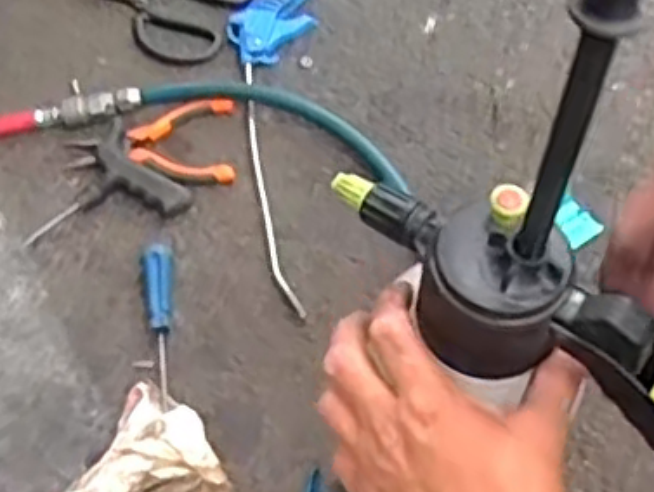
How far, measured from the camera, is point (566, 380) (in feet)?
1.507

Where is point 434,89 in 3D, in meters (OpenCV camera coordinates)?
(0.093, -0.136, 0.849)

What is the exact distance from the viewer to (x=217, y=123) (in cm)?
85.8

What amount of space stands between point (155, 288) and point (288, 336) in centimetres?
11.1

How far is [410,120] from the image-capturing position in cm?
83.5

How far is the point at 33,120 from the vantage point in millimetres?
864

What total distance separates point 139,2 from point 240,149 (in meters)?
0.203

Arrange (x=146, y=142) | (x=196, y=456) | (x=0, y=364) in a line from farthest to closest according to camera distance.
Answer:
(x=146, y=142) > (x=0, y=364) > (x=196, y=456)

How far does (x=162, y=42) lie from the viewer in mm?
909

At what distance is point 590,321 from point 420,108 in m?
0.445

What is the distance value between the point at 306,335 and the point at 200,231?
0.134m

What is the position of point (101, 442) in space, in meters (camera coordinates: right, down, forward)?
(-0.163, 0.143, 0.725)

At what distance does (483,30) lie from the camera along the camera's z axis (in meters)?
0.868

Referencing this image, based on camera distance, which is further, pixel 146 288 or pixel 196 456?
pixel 146 288

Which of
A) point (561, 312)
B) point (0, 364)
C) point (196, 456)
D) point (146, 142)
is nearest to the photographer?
point (561, 312)

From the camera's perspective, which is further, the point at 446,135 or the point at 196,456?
the point at 446,135

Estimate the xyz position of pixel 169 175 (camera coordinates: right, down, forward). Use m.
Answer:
(-0.131, -0.059, 0.829)

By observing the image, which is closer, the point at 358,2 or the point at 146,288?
the point at 146,288

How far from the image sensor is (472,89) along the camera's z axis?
83.8 centimetres

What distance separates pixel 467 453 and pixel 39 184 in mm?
543

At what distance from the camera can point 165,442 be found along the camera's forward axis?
0.687 m

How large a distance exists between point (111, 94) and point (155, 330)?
22.9 centimetres

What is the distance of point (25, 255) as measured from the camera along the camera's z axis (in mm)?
818
